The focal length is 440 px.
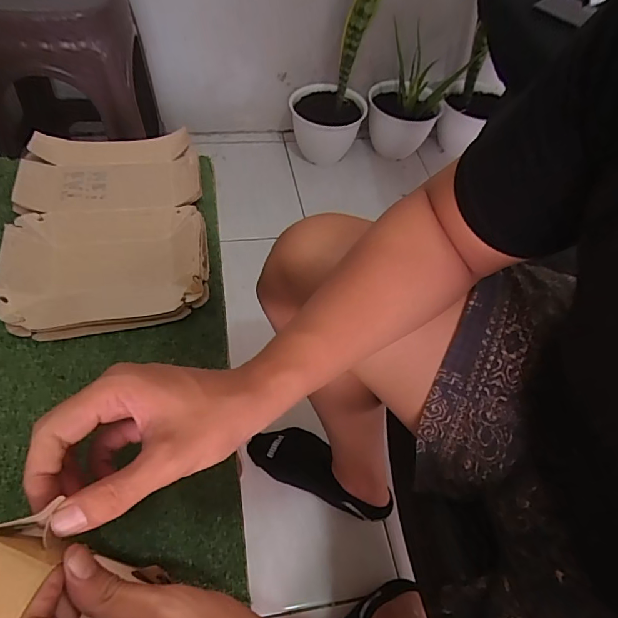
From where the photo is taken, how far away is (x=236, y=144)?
136.3 centimetres

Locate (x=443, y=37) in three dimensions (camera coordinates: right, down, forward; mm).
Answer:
(350, -708, 1245)

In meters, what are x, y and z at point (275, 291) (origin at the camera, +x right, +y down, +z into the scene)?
(-0.037, -0.017, 0.474)

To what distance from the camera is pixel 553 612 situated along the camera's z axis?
13.71 inches

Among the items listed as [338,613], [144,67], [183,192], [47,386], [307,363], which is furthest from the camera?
[144,67]

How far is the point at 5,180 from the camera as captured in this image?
549 mm

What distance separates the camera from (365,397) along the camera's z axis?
1.917ft

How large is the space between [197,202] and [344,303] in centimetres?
30.0

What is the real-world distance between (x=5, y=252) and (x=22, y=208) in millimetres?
80

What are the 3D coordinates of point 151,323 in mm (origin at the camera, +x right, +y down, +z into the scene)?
(-160, 16, 441)

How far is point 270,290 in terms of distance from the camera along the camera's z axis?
48.6 cm

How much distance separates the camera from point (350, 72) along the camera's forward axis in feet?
3.889

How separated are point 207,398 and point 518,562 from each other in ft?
1.124

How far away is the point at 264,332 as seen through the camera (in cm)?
92.8

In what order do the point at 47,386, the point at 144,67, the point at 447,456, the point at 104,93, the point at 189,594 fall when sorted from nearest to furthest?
the point at 189,594 → the point at 47,386 → the point at 447,456 → the point at 104,93 → the point at 144,67

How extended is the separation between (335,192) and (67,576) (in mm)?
1276

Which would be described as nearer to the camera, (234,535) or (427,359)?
(234,535)

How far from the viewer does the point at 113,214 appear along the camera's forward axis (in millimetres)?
530

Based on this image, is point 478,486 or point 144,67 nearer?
point 478,486

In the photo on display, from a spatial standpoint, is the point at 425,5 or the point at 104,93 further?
the point at 425,5

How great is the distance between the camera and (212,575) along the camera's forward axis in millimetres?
323

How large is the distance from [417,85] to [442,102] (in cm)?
8.1

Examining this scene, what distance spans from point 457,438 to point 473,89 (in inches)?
47.48
